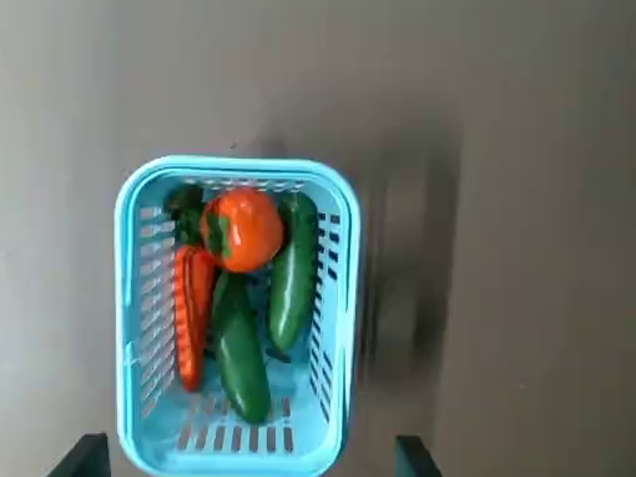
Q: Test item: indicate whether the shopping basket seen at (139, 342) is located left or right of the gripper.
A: left
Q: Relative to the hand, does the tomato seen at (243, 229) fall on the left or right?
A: left
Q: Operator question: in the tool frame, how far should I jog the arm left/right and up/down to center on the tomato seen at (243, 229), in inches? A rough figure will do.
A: left: 1 inch / up: 2 inches
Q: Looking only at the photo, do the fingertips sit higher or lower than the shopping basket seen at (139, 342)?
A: lower
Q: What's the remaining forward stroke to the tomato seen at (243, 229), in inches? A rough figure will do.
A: about 12 inches
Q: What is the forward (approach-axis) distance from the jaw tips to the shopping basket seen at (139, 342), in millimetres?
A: about 270 millimetres
